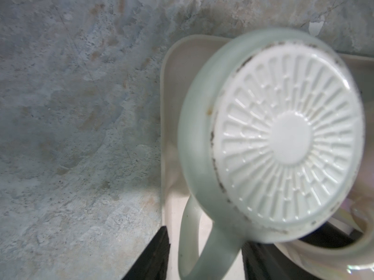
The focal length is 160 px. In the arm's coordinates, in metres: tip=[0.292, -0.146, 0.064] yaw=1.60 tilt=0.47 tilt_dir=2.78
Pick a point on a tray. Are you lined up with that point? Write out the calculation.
Tray: pixel (176, 72)
Going straight down, the gripper lands at: (204, 231)
Gap right in the image ≈ -0.014 m
Gap up in the image ≈ 0.108 m
Image right, in the arm's axes = (cos(yaw), sin(yaw)) = (cos(1.60), sin(1.60)) = (-0.029, 1.000)
Image up, in the arm's axes = (-sin(yaw), cos(yaw)) = (-1.000, -0.029)
Move = gap right × image right + gap up × image up = -0.014 × (-0.029, 1.000) + 0.108 × (-1.000, -0.029) = (-0.108, -0.017) m
Target = tip + move = (0.292, -0.146) + (-0.108, -0.017) = (0.184, -0.163) m
Distance to move = √((-0.108)² + (-0.017)²) = 0.109 m
Lined up (within 0.02 m)? 0.109 ≥ 0.02, so no
